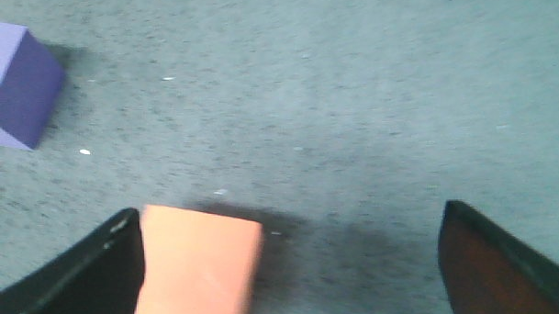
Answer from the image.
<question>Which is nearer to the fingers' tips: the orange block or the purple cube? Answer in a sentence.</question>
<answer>It would be the orange block.</answer>
